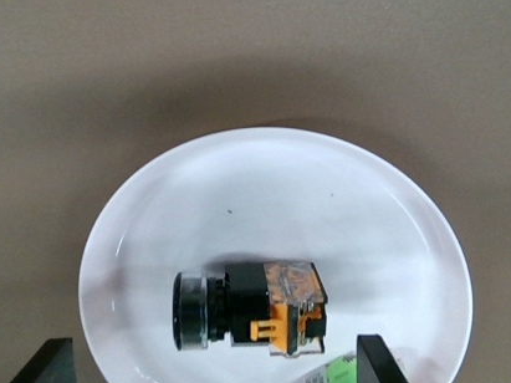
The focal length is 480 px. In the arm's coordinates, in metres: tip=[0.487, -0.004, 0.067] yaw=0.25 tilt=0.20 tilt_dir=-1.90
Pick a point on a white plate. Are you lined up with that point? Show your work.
White plate: pixel (248, 193)
Spot straight below the gripper: (240, 247)
Offset right in the picture ≈ 0.004 m
Offset up in the picture ≈ 0.028 m
Picture right, in the arm's axes = (cos(yaw), sin(yaw)) = (cos(0.25), sin(0.25)) = (0.969, 0.247)
Picture up, in the arm's axes = (-sin(yaw), cos(yaw)) = (-0.247, 0.969)
Move = offset right * picture right + offset up * picture up = 0.004 * (0.969, 0.247) + 0.028 * (-0.247, 0.969) = (-0.003, 0.028) m
Target = tip + move = (0.487, -0.004) + (-0.003, 0.028) = (0.484, 0.024) m
Length of the move = sqrt((-0.003)^2 + 0.028^2) = 0.028 m
Lined up (within 0.02 m)? 0.028 >= 0.02, so no
